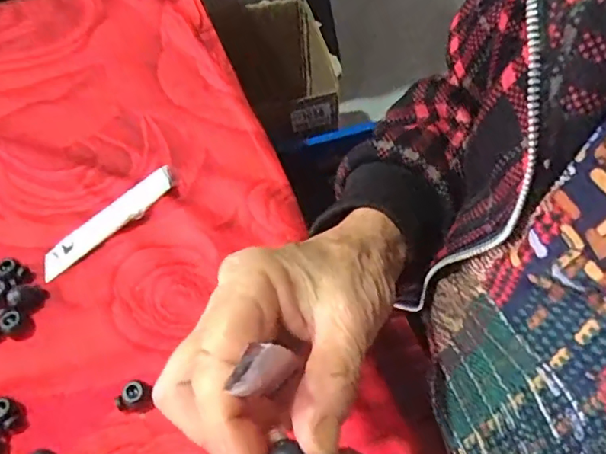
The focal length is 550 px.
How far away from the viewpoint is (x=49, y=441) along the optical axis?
30.5 centimetres

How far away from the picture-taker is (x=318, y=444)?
0.18 m

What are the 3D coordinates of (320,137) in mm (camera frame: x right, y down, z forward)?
(24, -123, 757)

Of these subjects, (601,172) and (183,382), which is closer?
(601,172)

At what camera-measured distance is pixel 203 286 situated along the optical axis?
0.34 m

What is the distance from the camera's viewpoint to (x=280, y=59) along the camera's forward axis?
4.224 feet

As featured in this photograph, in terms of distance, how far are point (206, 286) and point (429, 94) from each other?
0.18m

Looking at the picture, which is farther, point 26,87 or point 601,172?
point 26,87

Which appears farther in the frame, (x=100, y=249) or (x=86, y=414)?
(x=100, y=249)

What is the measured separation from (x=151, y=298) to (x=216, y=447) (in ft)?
0.57

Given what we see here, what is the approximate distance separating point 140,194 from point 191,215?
0.04 m

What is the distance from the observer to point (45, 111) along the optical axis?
433mm

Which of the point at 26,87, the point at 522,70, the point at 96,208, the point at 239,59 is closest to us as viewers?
the point at 522,70

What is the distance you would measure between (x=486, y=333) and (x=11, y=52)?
1.490 feet

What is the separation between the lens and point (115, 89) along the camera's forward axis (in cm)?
45.0

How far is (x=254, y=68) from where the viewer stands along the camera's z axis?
125.9cm

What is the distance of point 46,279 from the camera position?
352 mm

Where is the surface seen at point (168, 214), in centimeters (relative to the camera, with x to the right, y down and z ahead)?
(-9.0, -0.8, 37.1)

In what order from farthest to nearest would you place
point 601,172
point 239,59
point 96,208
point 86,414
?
point 239,59
point 96,208
point 86,414
point 601,172

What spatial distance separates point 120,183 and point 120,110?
0.265 ft

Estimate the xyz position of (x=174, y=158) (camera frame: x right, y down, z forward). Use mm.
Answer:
(-94, -50, 403)

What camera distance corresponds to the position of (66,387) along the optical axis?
32.0 centimetres

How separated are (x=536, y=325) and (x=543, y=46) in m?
0.11
